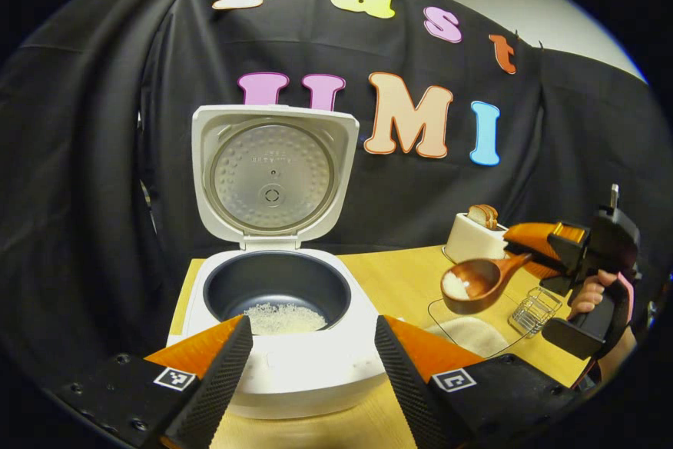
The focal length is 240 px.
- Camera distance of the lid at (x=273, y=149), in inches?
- About 12.4 in
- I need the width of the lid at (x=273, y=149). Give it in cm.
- About 22.4 cm
